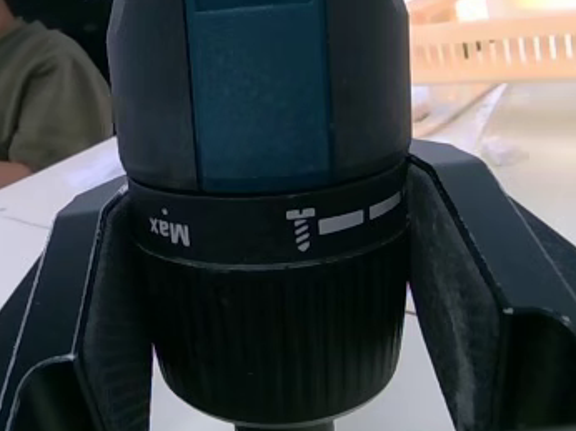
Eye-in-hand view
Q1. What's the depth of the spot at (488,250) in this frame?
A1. About 0.067 m.

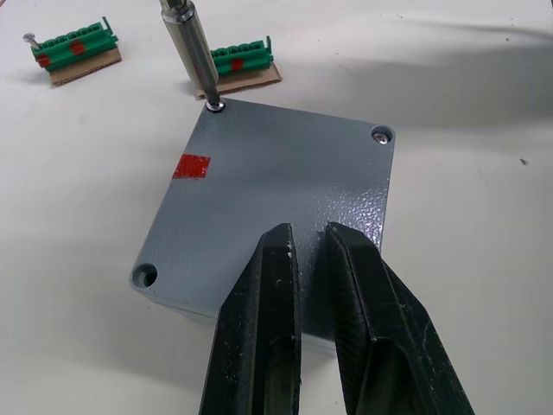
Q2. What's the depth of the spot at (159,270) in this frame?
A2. About 0.100 m.

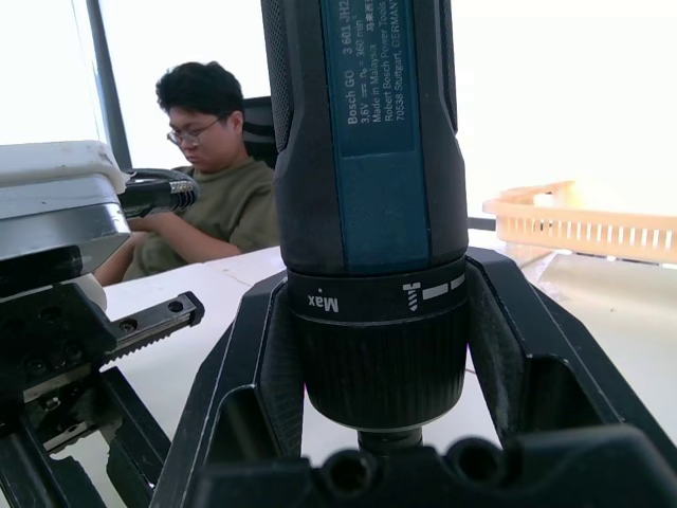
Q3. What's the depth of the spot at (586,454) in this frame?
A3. About 0.046 m.

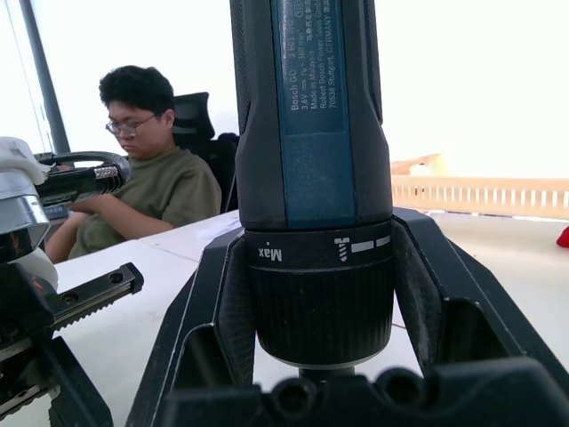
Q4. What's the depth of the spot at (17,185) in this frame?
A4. About 0.095 m.

